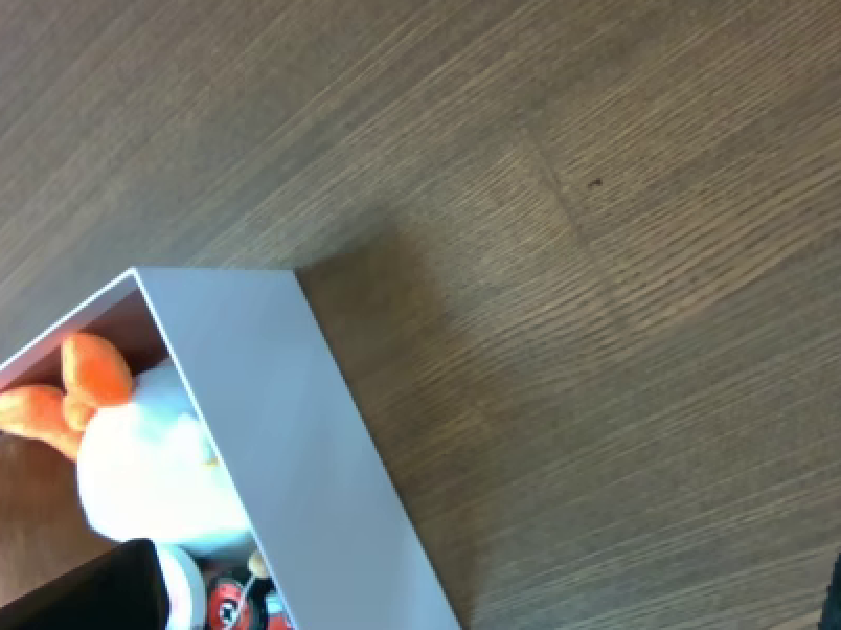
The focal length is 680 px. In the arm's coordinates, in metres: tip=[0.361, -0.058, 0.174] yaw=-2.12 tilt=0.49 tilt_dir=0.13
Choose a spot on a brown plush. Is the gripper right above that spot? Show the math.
Brown plush: at (21, 536)
Spot straight below the gripper: (657, 391)
Offset right in the picture ≈ -0.257 m
Offset up in the picture ≈ -0.067 m
Picture right, in the arm's axes = (cos(yaw), sin(yaw)) = (cos(-2.12), sin(-2.12)) = (-0.522, -0.853)
Picture up, in the arm's axes = (-sin(yaw), cos(yaw)) = (0.853, -0.522)
Move = offset right * picture right + offset up * picture up = -0.257 * (-0.522, -0.853) + (-0.067) * (0.853, -0.522) = (0.077, 0.254) m
New position = tip + move = (0.361, -0.058) + (0.077, 0.254) = (0.438, 0.196) m
Distance to move = sqrt(0.077^2 + 0.254^2) = 0.265 m
Lined up (within 0.02 m)? 0.265 >= 0.02, so no
